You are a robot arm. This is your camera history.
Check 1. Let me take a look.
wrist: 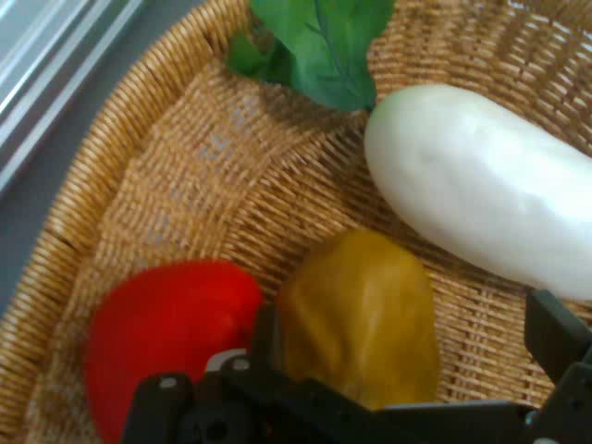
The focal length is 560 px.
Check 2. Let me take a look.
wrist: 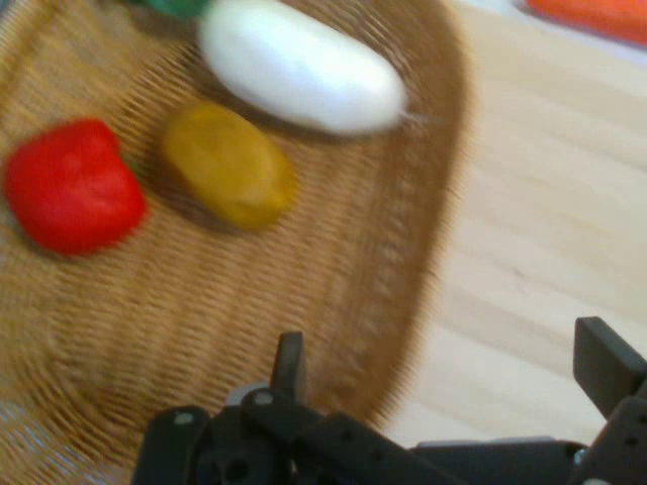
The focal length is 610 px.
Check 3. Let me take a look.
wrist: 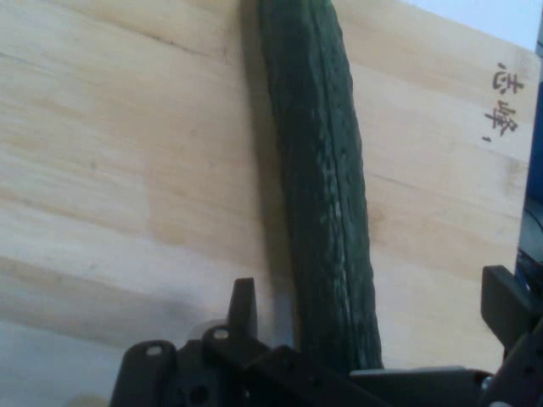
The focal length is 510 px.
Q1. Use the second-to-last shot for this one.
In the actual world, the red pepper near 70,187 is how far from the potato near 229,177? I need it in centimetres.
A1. About 8.1cm apart.

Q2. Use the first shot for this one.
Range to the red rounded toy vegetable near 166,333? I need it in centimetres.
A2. 19.1cm or so.

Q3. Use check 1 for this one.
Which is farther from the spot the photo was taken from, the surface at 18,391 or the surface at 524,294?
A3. The surface at 524,294 is further.

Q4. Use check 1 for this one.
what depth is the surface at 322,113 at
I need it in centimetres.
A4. It's 26.1cm away.

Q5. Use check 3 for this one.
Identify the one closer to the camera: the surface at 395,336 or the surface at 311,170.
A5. The surface at 311,170, by the look of it.

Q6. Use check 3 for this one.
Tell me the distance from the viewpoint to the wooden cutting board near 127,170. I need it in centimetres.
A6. 24.1cm or so.

